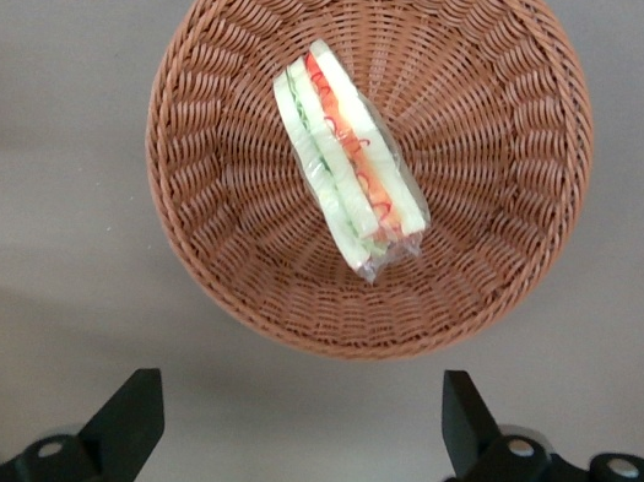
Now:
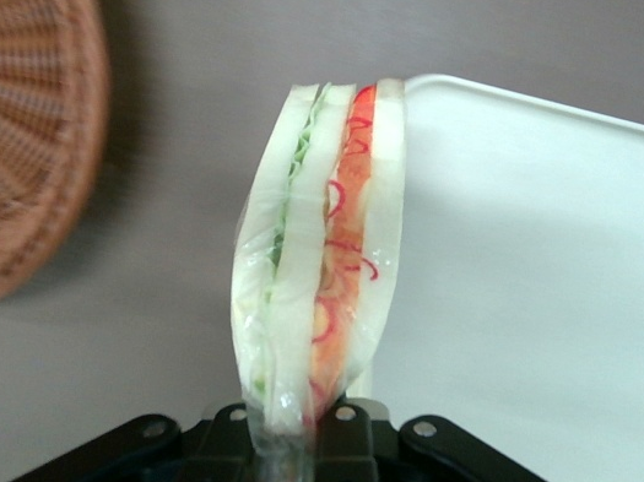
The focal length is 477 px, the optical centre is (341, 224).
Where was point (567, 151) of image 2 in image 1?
out of view
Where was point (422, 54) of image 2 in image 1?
out of view
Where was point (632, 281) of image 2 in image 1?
out of view
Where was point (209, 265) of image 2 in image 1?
[600, 266]
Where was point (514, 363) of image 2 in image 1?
out of view
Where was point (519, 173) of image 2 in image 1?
out of view
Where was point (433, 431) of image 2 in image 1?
on the gripper
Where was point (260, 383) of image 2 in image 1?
moved
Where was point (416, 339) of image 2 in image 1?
out of view
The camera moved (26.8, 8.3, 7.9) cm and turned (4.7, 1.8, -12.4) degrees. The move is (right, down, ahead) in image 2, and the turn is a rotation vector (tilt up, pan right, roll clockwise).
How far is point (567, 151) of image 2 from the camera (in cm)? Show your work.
Same point in image 1: out of view, so can't triangulate
Depth by eye ≈ 27.2 cm
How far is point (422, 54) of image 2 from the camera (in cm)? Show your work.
Same point in image 1: out of view, so can't triangulate
Depth by eye ≈ 26.7 cm
